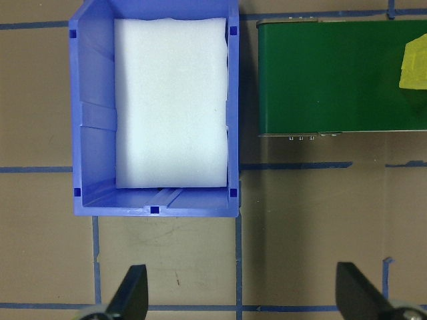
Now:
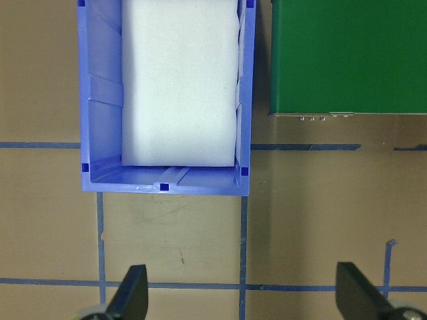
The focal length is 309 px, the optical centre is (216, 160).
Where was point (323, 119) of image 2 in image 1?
[311, 138]
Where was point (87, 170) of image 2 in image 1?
[79, 194]
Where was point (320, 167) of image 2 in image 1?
[313, 185]
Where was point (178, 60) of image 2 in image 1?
[169, 84]
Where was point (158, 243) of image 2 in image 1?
[153, 265]
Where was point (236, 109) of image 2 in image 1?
[227, 130]
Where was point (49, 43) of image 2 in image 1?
[46, 71]
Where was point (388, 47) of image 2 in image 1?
[372, 67]
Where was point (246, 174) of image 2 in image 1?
[235, 195]
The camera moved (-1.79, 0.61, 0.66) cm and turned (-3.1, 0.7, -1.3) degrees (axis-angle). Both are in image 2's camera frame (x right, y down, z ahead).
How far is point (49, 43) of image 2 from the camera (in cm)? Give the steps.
Match in image 1: (46, 71)
Lens distortion: small
Without the rotation = (46, 71) rotated by (3.1, -0.7, 1.3) degrees = (40, 48)
Disparity in x = 40 − 49 = -9 px, too small to triangulate
Depth ≈ 49.2 cm
